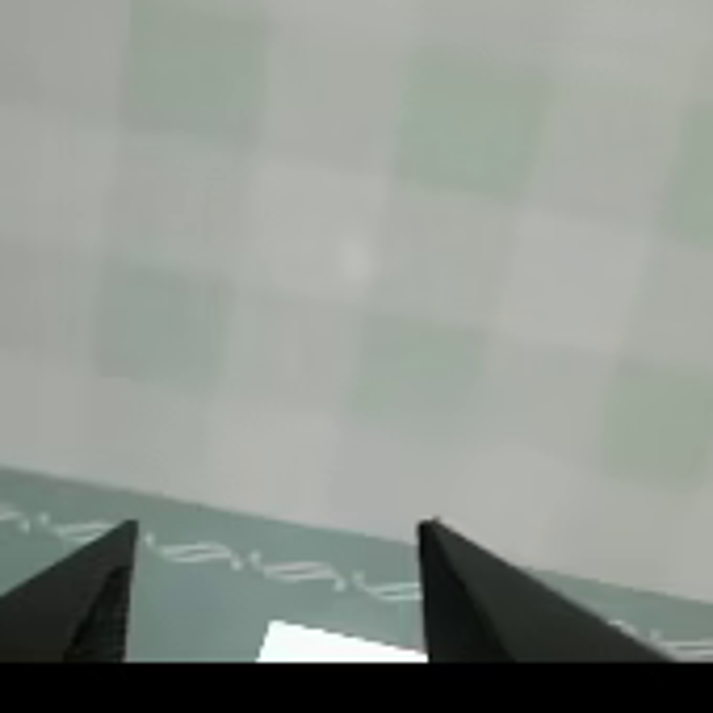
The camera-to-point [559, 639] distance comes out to 14 centimeters.
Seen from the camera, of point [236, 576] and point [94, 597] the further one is point [236, 576].
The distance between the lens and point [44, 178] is 29 centimeters.
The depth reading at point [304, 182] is 30 centimeters.
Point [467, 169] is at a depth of 30 centimeters.
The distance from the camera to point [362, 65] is 29 centimeters.
